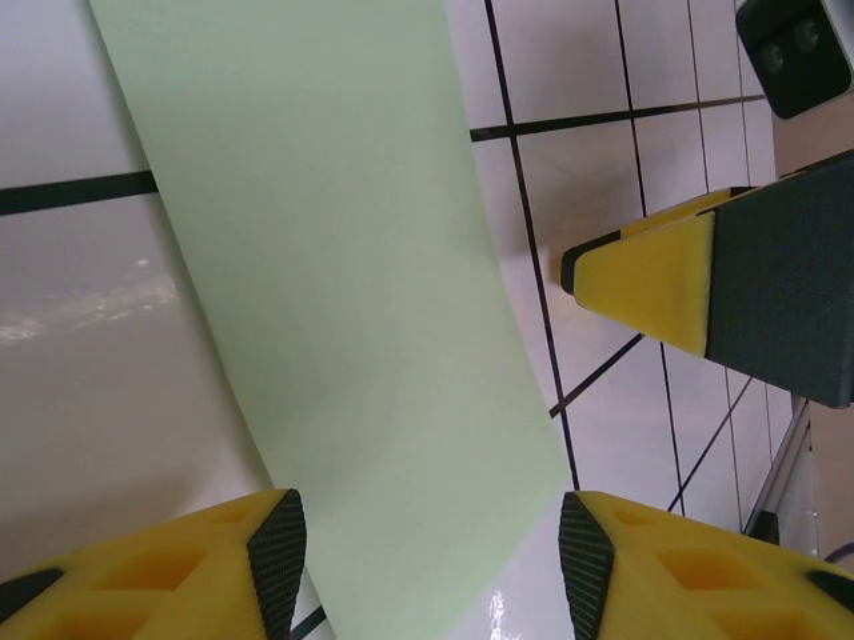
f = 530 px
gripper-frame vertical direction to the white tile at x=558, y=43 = up
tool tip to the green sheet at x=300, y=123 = 3.4 inches
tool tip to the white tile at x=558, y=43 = 7.1 inches
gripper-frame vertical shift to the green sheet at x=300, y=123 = up 2.4 inches
